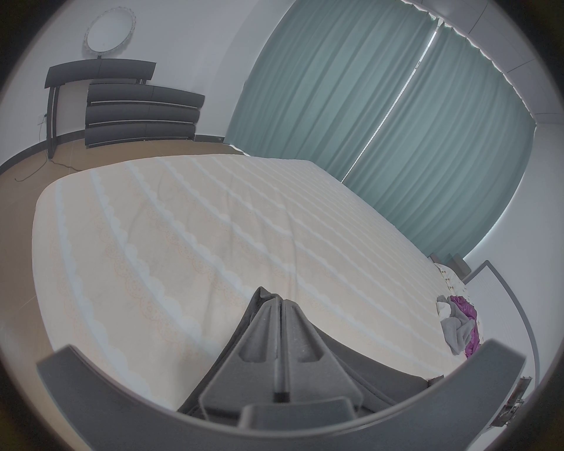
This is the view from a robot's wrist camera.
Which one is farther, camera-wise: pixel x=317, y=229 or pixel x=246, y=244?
Pixel x=317, y=229
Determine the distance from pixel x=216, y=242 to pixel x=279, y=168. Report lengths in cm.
Approximately 52 centimetres
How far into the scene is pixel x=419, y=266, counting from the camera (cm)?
Approximately 68 centimetres
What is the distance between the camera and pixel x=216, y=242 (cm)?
Approximately 21 centimetres
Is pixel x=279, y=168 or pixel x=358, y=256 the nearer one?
Pixel x=358, y=256
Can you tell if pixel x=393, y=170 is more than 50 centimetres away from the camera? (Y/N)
Y
